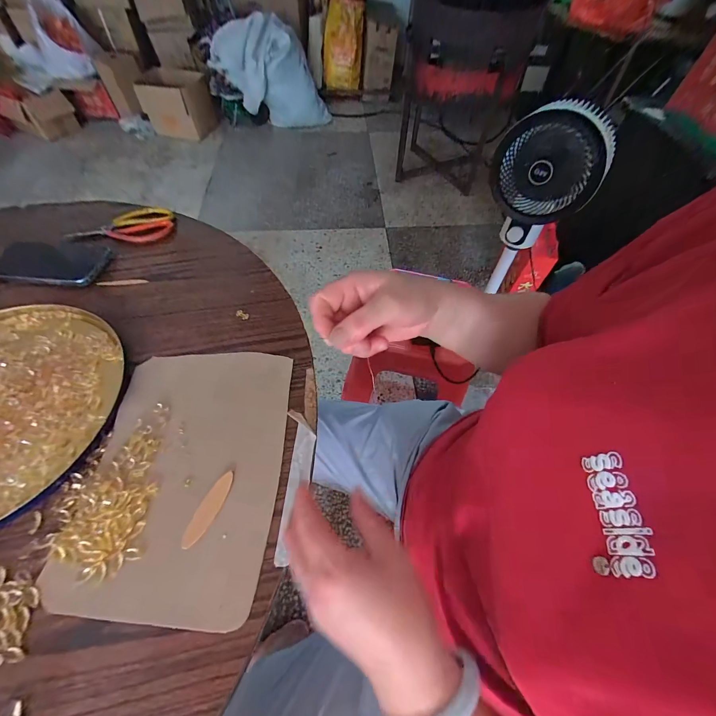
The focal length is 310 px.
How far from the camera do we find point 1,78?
4.897 ft

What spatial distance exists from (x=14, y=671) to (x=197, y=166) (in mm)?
1869

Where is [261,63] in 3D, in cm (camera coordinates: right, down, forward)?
(-45.8, -140.1, 149.3)

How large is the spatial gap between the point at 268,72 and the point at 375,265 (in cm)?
109.4

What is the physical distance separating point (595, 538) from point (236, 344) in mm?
392

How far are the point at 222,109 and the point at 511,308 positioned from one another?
1.834 meters

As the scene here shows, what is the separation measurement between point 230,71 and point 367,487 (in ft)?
7.162

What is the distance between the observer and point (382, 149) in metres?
1.429

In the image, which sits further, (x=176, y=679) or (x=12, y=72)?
(x=12, y=72)

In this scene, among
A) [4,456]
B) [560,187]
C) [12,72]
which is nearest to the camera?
[4,456]

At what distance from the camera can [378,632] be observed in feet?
0.651

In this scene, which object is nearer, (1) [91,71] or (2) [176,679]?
(2) [176,679]

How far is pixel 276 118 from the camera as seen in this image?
183.6 cm

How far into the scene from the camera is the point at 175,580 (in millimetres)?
276

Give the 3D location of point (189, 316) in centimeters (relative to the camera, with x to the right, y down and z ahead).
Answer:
(-23.2, -5.8, 43.4)

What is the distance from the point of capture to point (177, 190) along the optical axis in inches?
63.49

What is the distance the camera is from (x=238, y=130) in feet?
5.406

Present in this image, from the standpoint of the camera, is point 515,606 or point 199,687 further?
point 199,687

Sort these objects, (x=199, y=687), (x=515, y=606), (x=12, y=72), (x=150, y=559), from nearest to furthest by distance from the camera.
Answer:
1. (x=515, y=606)
2. (x=199, y=687)
3. (x=150, y=559)
4. (x=12, y=72)

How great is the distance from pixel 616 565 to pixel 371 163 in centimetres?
167.1

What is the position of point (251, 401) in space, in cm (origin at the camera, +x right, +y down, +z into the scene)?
(-12.2, 5.1, 36.3)

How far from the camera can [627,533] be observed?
163 millimetres

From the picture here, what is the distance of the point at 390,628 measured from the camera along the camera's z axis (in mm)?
199
